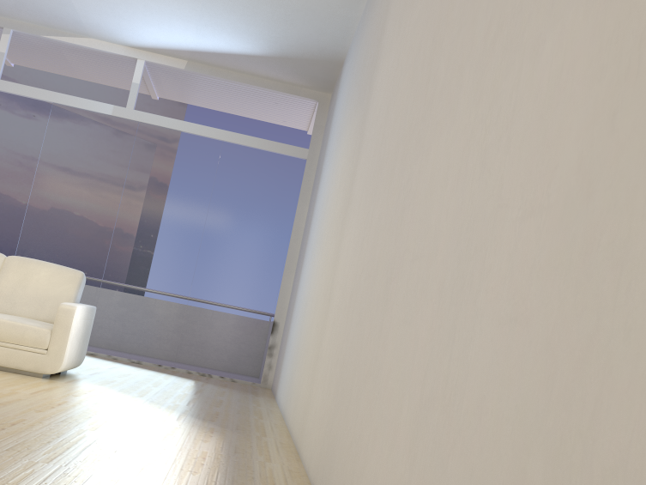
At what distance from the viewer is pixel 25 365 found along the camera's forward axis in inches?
218

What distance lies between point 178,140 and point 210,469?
6.17 metres

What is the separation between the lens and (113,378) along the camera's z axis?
21.3ft

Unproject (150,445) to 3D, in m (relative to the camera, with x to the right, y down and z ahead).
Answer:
(-0.84, 0.99, 3.72)

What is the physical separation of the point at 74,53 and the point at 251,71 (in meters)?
2.26

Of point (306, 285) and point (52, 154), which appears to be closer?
point (306, 285)

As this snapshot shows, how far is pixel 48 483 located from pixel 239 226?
645 centimetres

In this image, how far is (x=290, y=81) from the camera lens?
9.09 metres

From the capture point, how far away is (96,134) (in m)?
8.93

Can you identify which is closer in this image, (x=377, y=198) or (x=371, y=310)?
(x=371, y=310)

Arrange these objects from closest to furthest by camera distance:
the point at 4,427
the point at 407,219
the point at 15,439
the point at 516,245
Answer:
1. the point at 516,245
2. the point at 407,219
3. the point at 15,439
4. the point at 4,427

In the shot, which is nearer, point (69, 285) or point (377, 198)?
point (377, 198)

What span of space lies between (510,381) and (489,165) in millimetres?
574

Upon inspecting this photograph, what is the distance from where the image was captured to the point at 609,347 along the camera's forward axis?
3.09ft

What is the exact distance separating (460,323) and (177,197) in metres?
7.62

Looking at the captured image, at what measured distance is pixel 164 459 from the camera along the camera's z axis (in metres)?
3.42

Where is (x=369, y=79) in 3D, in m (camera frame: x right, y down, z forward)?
(0.30, -1.03, 4.85)

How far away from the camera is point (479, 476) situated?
1.31 m

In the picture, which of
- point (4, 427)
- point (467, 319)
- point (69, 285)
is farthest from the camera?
point (69, 285)

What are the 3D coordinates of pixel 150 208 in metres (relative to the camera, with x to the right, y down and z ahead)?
(-2.00, -0.40, 8.90)

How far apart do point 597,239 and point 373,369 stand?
1569mm

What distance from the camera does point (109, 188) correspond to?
8877 millimetres

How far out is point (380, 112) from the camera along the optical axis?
387cm
